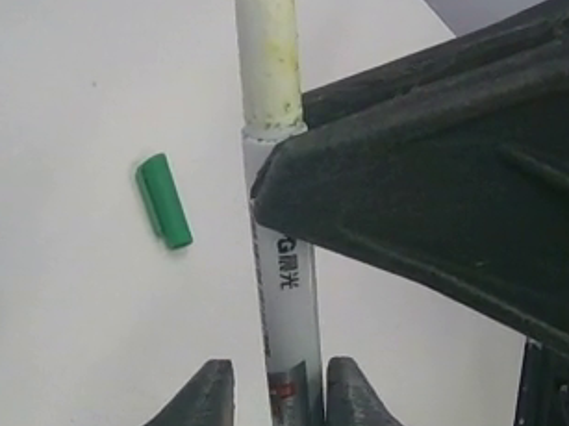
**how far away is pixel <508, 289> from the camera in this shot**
11.5 centimeters, roughly.

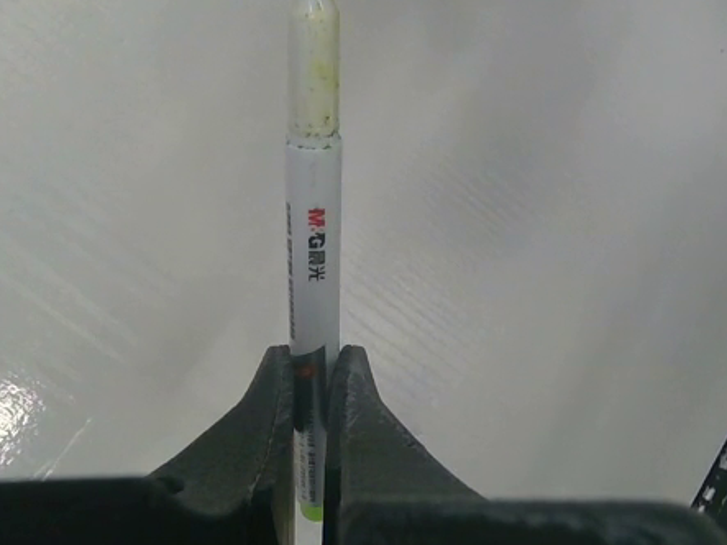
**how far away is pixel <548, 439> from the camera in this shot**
23.9 centimeters, roughly.

